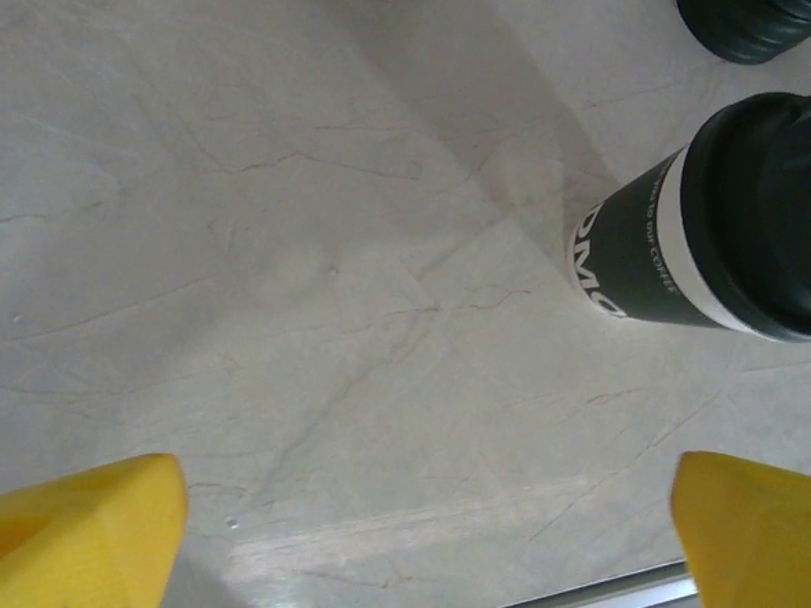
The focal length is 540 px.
[request] Side offset from my fingertips to the lid located at (x=793, y=201)? Roughly is fine.
[reply] 5 in right
[request] How far ahead along the tool axis is the lid located at (x=793, y=201) from the TCP? Roughly is fine.
[reply] 4 in
